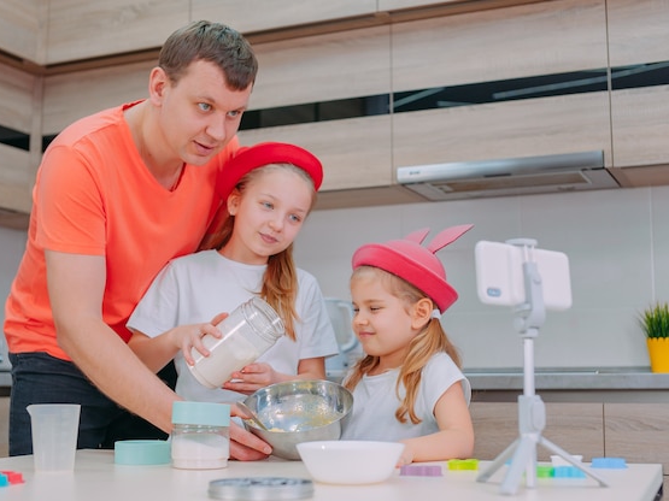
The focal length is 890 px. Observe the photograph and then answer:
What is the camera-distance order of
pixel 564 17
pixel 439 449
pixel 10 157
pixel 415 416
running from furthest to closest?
pixel 10 157, pixel 564 17, pixel 415 416, pixel 439 449

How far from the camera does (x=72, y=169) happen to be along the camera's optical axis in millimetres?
1541

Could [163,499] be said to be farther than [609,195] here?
No

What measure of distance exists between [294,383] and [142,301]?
1.37ft

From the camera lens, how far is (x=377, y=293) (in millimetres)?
1724

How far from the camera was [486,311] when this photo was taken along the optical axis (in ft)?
10.0

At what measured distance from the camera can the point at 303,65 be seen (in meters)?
3.07

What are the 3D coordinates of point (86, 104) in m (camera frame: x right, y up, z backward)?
(-0.94, 0.56, -3.37)

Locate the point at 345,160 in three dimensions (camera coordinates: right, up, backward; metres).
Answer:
(0.04, 0.30, -2.97)

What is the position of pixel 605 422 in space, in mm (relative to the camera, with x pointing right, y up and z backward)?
(712, -451, -2355)

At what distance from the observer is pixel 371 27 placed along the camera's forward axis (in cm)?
299

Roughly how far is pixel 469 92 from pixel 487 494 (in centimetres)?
209

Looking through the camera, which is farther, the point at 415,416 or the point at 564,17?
the point at 564,17

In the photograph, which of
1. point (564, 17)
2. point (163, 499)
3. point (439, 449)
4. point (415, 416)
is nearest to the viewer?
point (163, 499)

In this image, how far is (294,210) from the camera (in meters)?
1.75

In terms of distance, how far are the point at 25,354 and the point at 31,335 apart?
0.04m

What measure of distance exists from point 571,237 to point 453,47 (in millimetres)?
741

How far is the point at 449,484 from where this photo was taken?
1.00 m

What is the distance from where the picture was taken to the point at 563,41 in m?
2.73

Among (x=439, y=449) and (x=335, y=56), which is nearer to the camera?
(x=439, y=449)

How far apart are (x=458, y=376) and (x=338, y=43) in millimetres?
1759

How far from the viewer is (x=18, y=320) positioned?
1767 millimetres

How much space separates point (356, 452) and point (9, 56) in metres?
2.78
